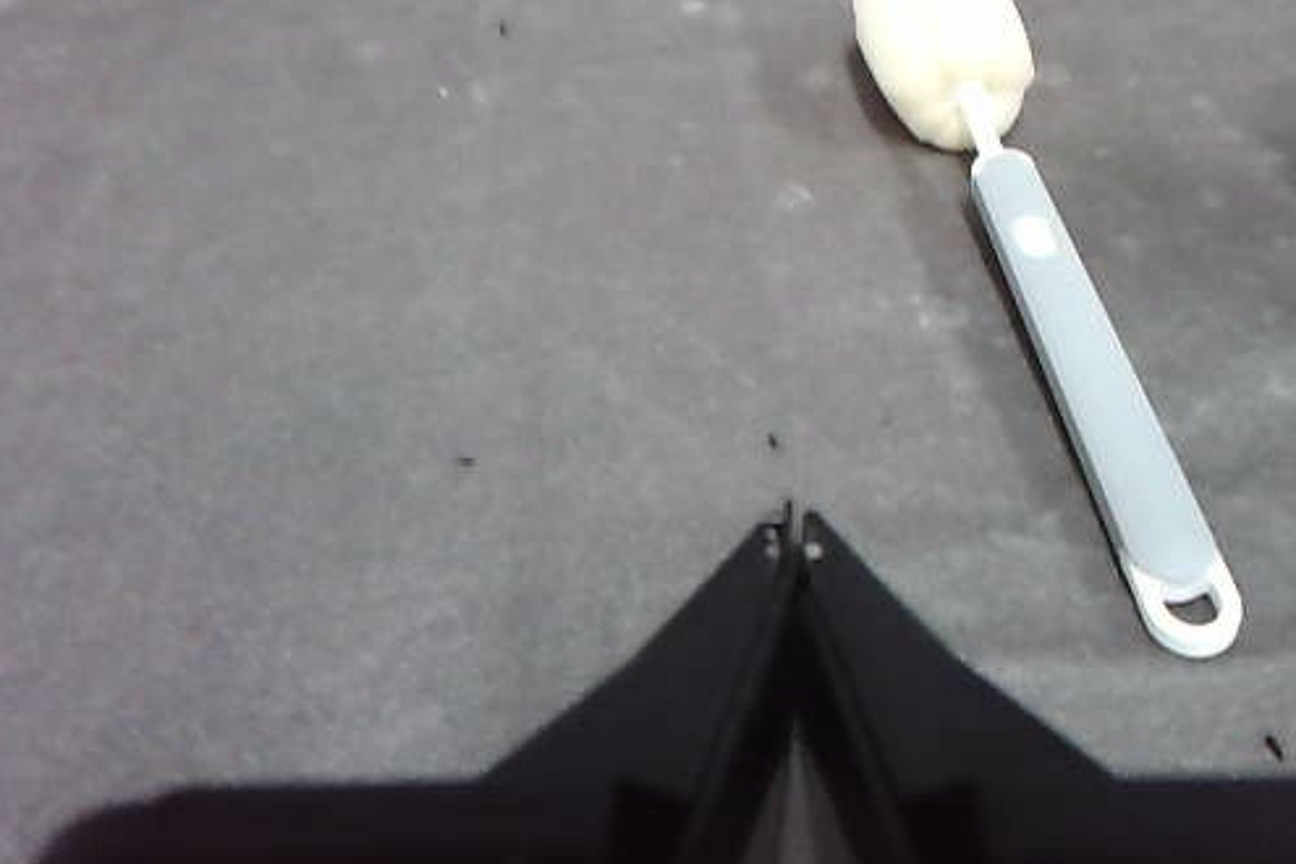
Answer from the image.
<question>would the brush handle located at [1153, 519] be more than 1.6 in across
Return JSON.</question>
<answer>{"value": false}</answer>
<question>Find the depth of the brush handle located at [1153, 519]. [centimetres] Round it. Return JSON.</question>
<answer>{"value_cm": 25}</answer>
